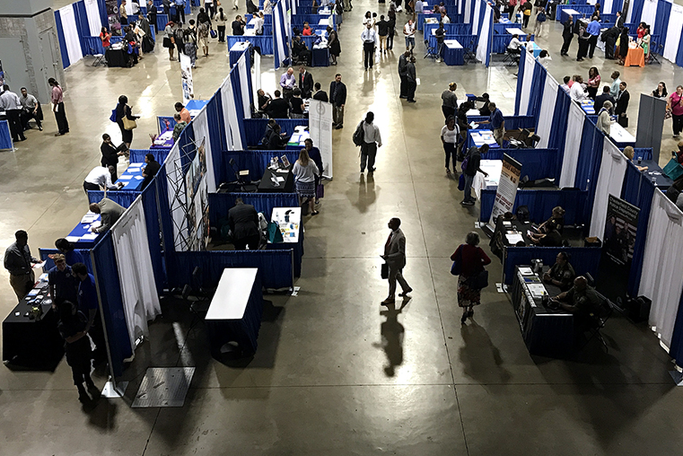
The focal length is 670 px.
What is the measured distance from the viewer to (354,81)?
22.8 m

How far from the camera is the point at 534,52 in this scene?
2099 cm

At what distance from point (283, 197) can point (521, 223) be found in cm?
426

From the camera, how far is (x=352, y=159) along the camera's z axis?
16.1 meters

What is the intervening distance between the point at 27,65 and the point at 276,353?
15233mm

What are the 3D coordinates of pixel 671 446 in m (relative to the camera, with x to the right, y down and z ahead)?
(3.71, 2.45, 7.37)

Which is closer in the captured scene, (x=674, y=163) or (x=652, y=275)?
(x=652, y=275)

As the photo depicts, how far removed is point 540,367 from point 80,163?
11.9 meters

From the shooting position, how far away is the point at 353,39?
29.2 m

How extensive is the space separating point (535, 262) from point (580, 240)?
6.84 ft

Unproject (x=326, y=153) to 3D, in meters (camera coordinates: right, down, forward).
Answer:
(-0.33, -1.65, 14.91)

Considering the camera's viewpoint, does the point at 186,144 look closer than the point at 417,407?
No

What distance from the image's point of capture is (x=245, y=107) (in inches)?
671

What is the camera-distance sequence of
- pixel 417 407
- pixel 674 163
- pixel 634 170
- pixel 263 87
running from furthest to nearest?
pixel 263 87, pixel 674 163, pixel 634 170, pixel 417 407

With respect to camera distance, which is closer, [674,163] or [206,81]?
[674,163]

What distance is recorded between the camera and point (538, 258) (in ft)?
34.3

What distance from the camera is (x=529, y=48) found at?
723 inches

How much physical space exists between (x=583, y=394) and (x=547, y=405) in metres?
0.54

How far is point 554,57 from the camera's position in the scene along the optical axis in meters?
25.5

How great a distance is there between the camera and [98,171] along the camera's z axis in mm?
12459

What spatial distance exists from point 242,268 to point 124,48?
1748 centimetres

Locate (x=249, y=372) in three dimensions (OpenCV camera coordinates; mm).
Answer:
(-1188, 1889, 8806)

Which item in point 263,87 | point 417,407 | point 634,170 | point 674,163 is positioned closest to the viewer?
point 417,407
